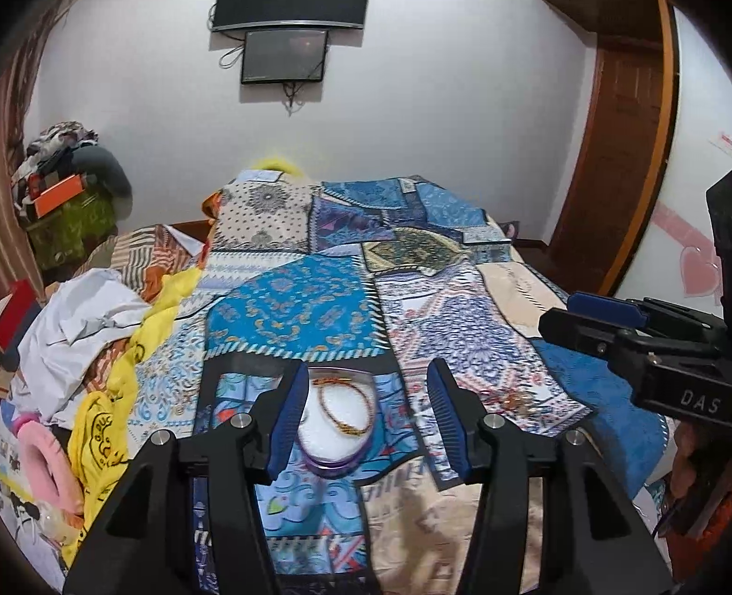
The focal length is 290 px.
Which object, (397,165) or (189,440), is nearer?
(189,440)

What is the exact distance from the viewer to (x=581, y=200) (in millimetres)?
1568

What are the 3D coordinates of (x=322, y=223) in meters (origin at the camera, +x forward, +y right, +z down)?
(0.680, -0.106, -0.180)

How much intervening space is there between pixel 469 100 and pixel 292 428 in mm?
1782

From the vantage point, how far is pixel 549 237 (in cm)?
200.8

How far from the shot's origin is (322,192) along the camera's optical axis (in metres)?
0.735

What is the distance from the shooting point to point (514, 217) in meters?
1.879

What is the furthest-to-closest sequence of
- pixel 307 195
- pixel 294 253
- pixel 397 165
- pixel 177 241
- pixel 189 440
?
pixel 397 165
pixel 177 241
pixel 307 195
pixel 294 253
pixel 189 440

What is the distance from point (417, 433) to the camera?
214mm

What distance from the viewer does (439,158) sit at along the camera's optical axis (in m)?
1.494

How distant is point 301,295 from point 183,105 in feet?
4.586

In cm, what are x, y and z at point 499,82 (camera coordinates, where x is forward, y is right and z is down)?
(121.5, 79.6, -128.4)

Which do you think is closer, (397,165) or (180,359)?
(180,359)

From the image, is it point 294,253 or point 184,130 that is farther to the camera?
point 184,130

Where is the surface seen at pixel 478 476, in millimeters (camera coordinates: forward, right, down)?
(65, 32, 51)

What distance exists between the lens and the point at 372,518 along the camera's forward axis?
17.0cm

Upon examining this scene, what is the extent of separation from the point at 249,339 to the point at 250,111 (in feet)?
4.377

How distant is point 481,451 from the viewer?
2.73 inches

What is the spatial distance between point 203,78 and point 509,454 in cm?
163.4

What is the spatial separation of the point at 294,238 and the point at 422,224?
1.117ft

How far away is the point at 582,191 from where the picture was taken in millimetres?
1541

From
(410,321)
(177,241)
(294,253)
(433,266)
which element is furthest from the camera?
(177,241)

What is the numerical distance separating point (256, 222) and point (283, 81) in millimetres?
954
